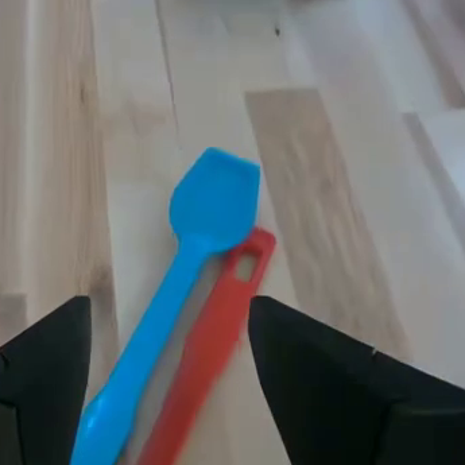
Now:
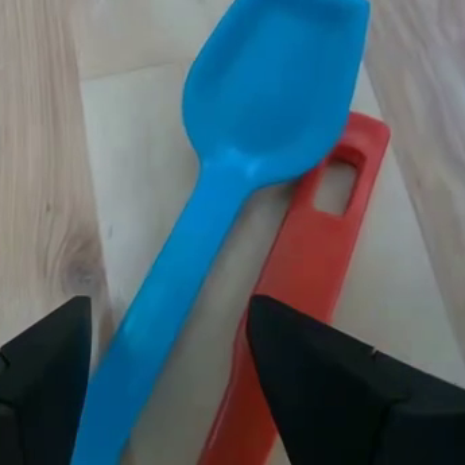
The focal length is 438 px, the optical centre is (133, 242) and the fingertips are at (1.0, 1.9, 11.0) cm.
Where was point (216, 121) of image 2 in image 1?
[188, 218]
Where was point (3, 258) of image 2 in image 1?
[53, 281]
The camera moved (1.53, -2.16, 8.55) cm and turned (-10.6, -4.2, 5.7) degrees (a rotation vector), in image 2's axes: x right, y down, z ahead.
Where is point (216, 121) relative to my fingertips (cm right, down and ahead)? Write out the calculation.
In image 1: (188, 218)
Lens distortion: small
Without the rotation = (188, 218) rotated by (10.6, 4.2, -5.7) degrees = (216, 127)
Disparity in y = 127 - 121 = 6 px, too small to triangulate
Depth by eye ≈ 10.9 cm
Right of the camera = (x - centre x) · depth / focal length = (216 - 133) · 10.9 / 438 = 2.1 cm
Down from the camera = (y - centre y) · depth / focal length = (121 - 242) · 10.9 / 438 = -3.0 cm
Offset = (right, down, depth) - fingertips = (2.1, -3.0, 10.9) - (1.0, 1.9, 11.0) = (1.1, -4.9, -0.1) cm
Would the fingertips close on that exact spot? no
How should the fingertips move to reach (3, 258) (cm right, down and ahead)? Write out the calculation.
In image 1: (53, 281)
Lens distortion: small
Without the rotation = (53, 281) rotated by (10.6, 4.2, -5.7) degrees = (86, 206)
Disparity in x = 86 - 3 = 83 px
Pixels from centre = 86 - 133 = -47 px
Depth = (focal length · move right - pixels from centre · move ahead) / disparity = (438 · 1.53 - (-47) · 8.55) / 83 = (670.14 - (-401.85)) / 83 = 1071.99 / 83 = 12.9 cm
Right of the camera = (x - centre x) · depth / focal length = (3 - 133) · 12.9 / 438 = -3.8 cm
Down from the camera = (y - centre y) · depth / focal length = (258 - 242) · 12.9 / 438 = 0.5 cm
Offset = (right, down, depth) - fingertips = (-3.8, 0.5, 12.9) - (1.0, 1.9, 11.0) = (-4.8, -1.4, 1.9) cm
Would the fingertips close on that exact spot? no
